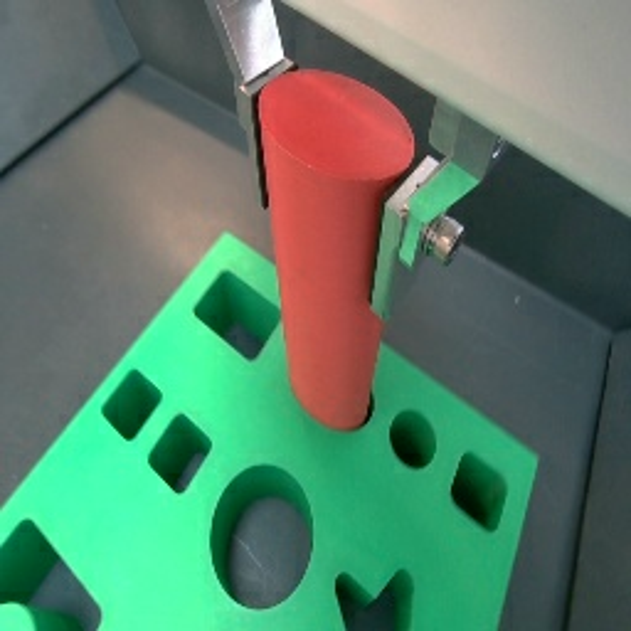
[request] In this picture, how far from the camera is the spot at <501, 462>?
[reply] 21.1 cm.
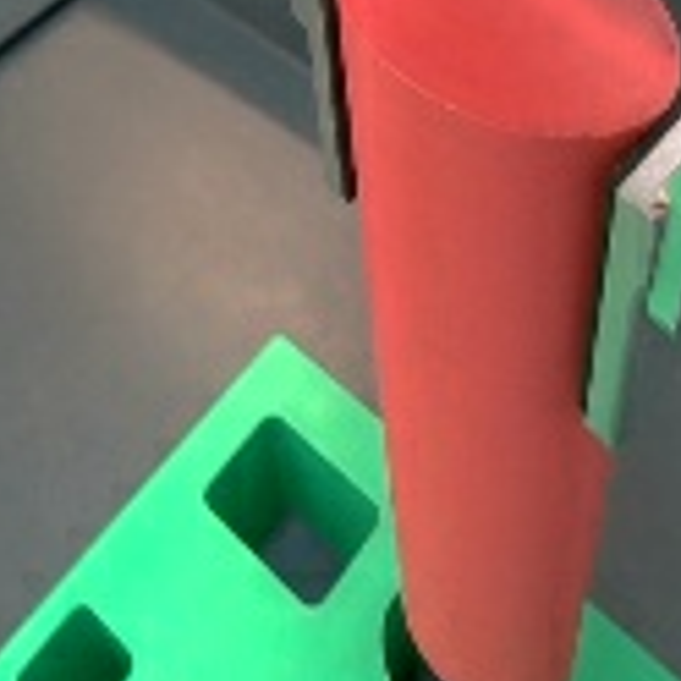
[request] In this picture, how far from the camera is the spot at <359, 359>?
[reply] 37.0 cm.
